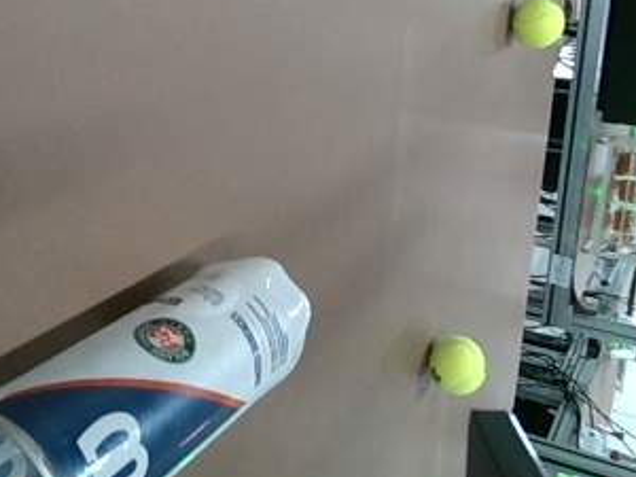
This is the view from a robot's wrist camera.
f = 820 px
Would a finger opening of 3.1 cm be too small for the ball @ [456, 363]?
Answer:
Yep.
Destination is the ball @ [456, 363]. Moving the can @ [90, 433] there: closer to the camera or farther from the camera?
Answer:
Farther.
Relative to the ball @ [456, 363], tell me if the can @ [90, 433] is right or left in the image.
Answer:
Left.
